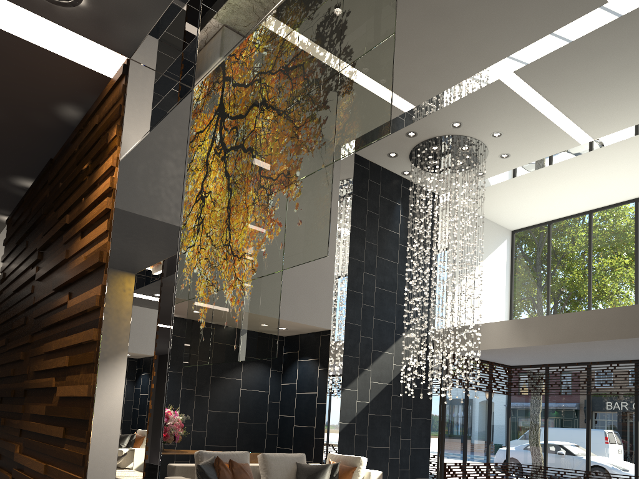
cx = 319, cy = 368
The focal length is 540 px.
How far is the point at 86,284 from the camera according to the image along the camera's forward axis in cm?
245

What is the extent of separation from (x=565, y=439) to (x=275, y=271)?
9.29 m

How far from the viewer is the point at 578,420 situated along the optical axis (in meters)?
10.7

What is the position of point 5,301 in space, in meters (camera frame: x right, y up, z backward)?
(-2.43, 0.52, -4.16)

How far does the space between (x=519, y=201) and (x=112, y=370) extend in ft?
34.0

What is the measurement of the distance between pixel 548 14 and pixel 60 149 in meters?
5.59

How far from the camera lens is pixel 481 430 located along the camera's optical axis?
11289 mm

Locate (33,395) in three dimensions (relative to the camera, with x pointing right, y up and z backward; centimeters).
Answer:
(-161, -15, -303)

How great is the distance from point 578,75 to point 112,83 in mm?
6716

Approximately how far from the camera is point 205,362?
413cm

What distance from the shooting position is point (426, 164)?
31.2 feet

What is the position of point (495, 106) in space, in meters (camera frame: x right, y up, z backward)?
(2.52, 3.76, -7.71)

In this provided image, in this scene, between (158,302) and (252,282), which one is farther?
(252,282)

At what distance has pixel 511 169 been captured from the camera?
9528mm

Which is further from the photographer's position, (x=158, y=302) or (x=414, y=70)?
(x=414, y=70)

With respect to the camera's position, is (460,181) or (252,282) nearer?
(252,282)

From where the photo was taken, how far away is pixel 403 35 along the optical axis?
21.1ft

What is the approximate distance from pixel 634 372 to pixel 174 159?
1000 centimetres

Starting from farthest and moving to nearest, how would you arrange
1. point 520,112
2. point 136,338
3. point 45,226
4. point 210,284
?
point 520,112 > point 210,284 > point 45,226 > point 136,338

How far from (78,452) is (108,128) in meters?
1.45

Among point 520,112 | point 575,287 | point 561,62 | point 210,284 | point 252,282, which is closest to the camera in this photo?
point 252,282

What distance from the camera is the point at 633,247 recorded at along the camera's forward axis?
1029 cm

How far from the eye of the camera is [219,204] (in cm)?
424
